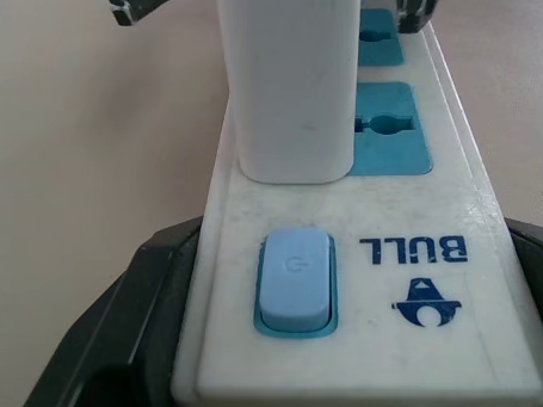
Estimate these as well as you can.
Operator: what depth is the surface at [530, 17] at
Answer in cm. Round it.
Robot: It's roughly 20 centimetres from the lens.
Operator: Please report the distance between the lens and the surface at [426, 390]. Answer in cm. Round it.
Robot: About 7 centimetres from the camera.
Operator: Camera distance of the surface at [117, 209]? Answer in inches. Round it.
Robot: Its depth is about 5 inches.
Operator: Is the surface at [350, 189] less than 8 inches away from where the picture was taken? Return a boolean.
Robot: true
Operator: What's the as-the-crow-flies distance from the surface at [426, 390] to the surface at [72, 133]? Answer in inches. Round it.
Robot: 5 inches
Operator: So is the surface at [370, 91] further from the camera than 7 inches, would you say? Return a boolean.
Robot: false
